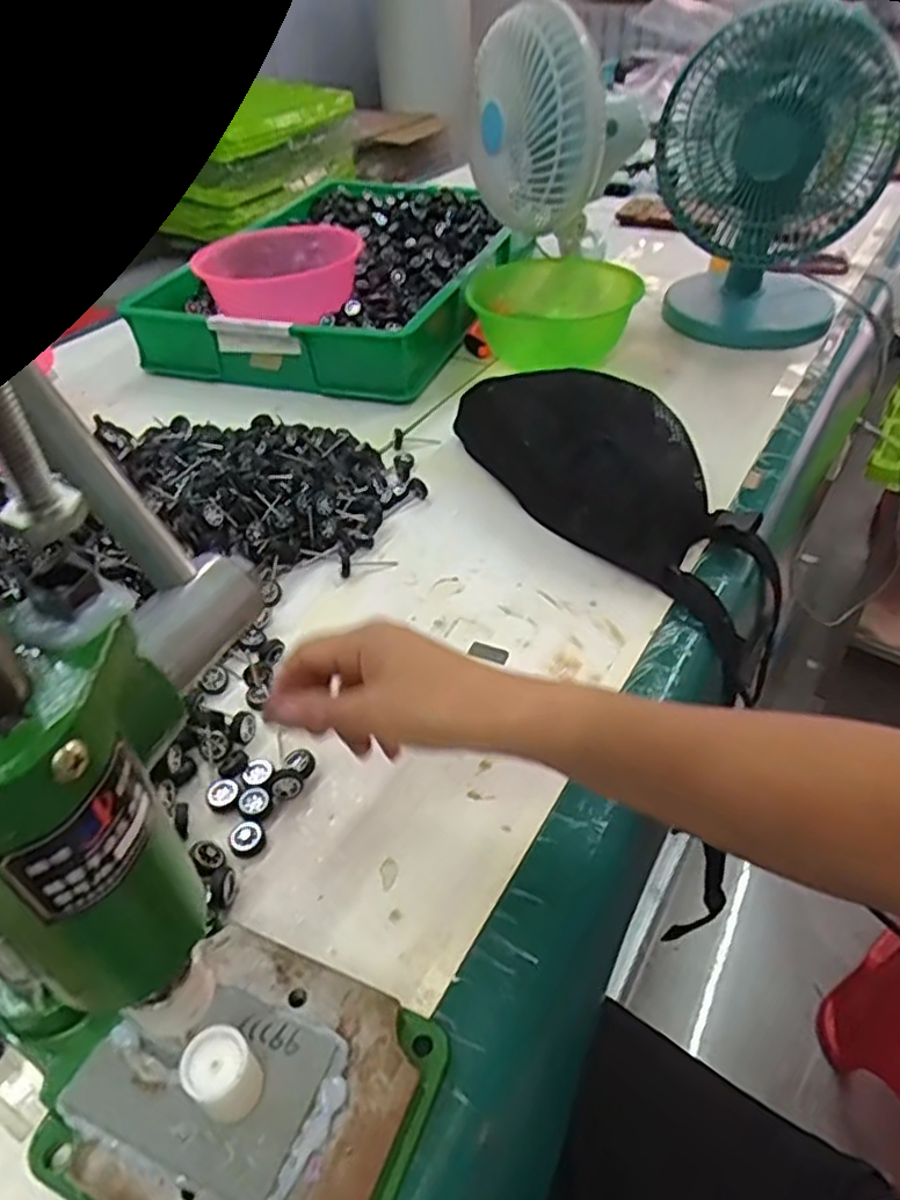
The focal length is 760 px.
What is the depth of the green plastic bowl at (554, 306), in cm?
89.7
